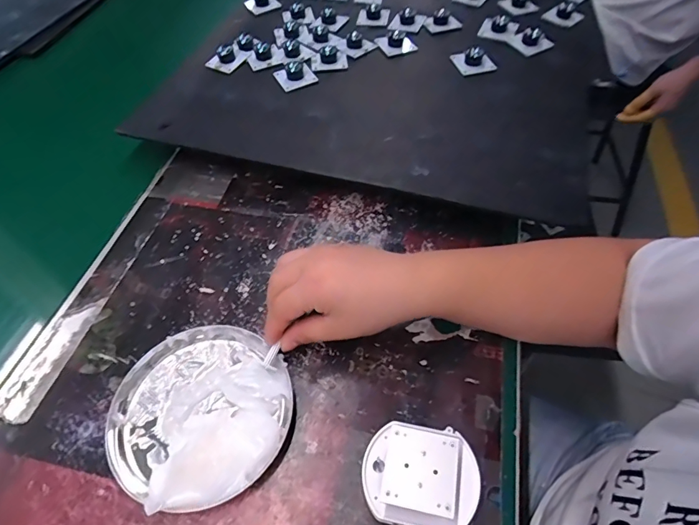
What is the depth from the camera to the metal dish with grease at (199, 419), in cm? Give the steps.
Opposite edges: (196, 327), (196, 511)
Physical span parallel to the image plane ≈ 13.2 cm
Span in the image = 511 − 327 = 184 px
Focal length ≈ 430 px
Distance = focal length × physical span ÷ span in the image = 430 × 13.2 ÷ 184 = 30.8 cm
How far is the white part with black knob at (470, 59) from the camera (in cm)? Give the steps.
Opposite edges: (449, 57), (497, 68)
Physical span parallel to the image plane ≈ 5.9 cm
Span in the image = √((497 − 449)² + (68 − 57)²) = 49 px
Distance = focal length × physical span ÷ span in the image = 430 × 5.9 ÷ 49 = 51.8 cm
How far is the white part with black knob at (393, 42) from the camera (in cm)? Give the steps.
Opposite edges: (374, 40), (417, 48)
Physical span parallel to the image plane ≈ 5.6 cm
Span in the image = √((417 − 374)² + (48 − 40)²) = 44 px
Distance = focal length × physical span ÷ span in the image = 430 × 5.6 ÷ 44 = 54.7 cm
